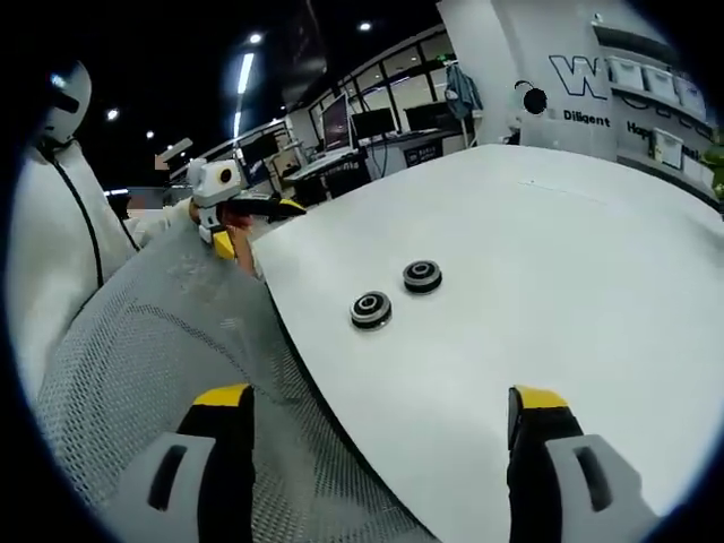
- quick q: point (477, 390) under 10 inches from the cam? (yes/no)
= yes
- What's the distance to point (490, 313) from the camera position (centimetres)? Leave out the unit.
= 20.9
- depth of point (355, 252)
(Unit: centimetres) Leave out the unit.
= 38.4
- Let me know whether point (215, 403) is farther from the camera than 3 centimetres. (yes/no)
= yes
